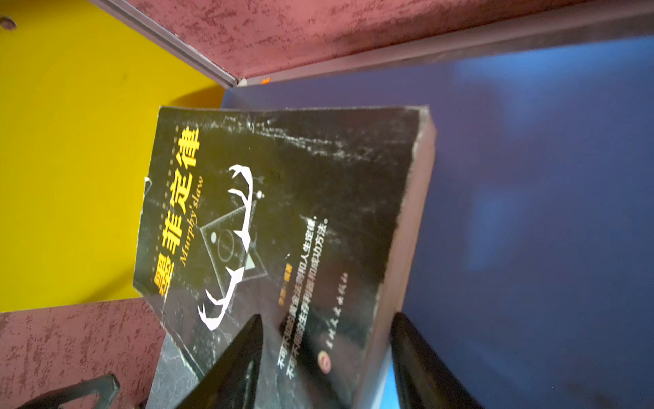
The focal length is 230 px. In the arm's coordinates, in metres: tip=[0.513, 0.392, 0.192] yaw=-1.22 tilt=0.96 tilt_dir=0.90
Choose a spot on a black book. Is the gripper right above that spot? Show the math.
Black book: at (284, 198)
Spot straight below the gripper: (320, 330)
Offset right in the image ~ -0.007 m
Offset up in the image ~ 0.051 m
Image right, in the arm's axes = (cos(yaw), sin(yaw)) = (cos(-1.22), sin(-1.22)) = (0.344, -0.939)
Image up, in the arm's axes = (-sin(yaw), cos(yaw)) = (0.939, 0.344)
Move = offset right * image right + offset up * image up = -0.007 * (0.344, -0.939) + 0.051 * (0.939, 0.344) = (0.045, 0.024) m
Target = tip + move = (0.513, 0.392) + (0.045, 0.024) = (0.558, 0.416) m
Distance to move = sqrt(0.045**2 + 0.024**2) = 0.051 m
Lined up (within 0.02 m)? 0.051 >= 0.02, so no
